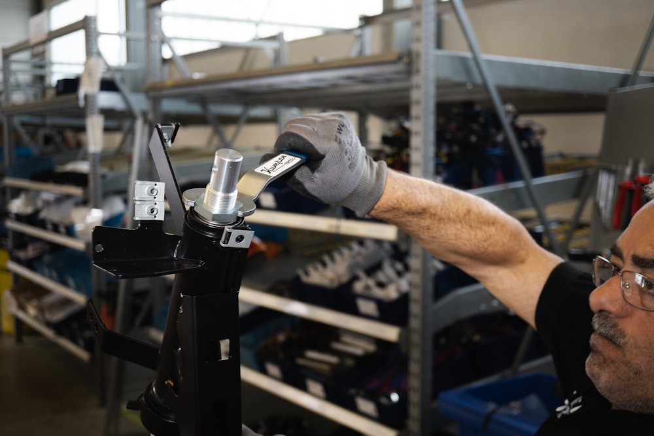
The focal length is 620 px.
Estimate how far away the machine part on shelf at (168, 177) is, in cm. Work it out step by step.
Opposite edges: (164, 124), (171, 233)
Physical span ~ 13.3 cm
Apparent span = sqrt((171 - 164)**2 + (233 - 124)**2) = 109 px
Distance from the camera = focal length * physical span / apparent span = 620 * 13.3 / 109 = 75.7 cm
